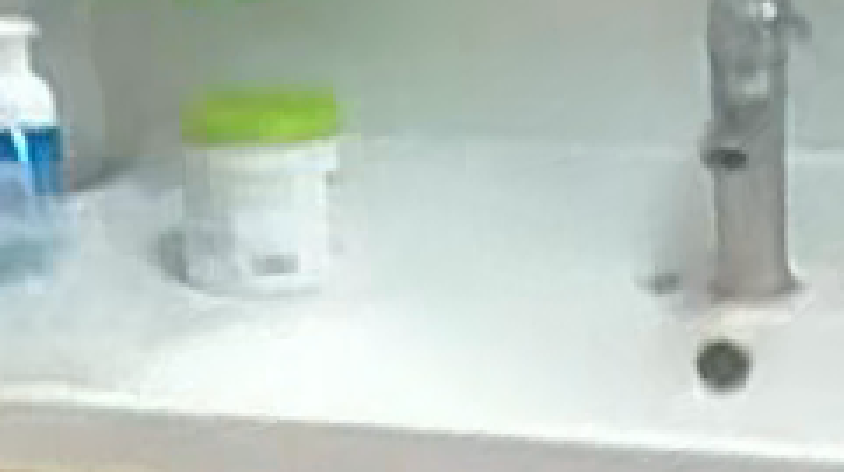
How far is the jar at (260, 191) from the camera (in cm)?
127.3
